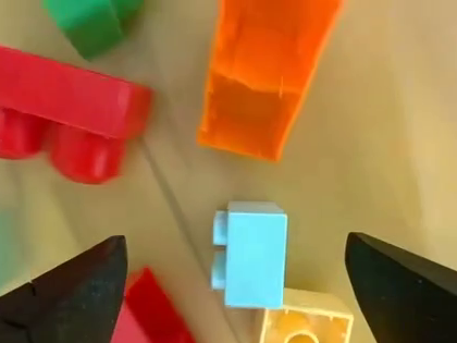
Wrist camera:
[request] If a bug swapped left and right in a detector, which object would it wrongly call the right one, the light-blue block @ (250, 227) or the green block @ (94, 21)?
[reply] The green block.
[request] Measuring horizontal pixel position from the image's left edge, is the red block @ (42, 98) nearer to that edge than the light-blue block @ (250, 227)?
[reply] Yes.
[request] Knock the orange block @ (272, 33) into the green block @ (94, 21): which way does the green block @ (94, 21) go on camera, left or right?
[reply] Left.
[request] If this shot were printed on clear film and looked at from the front, would the orange block @ (272, 33) appear on the right or left of the red block @ (42, 98)?
[reply] Right.
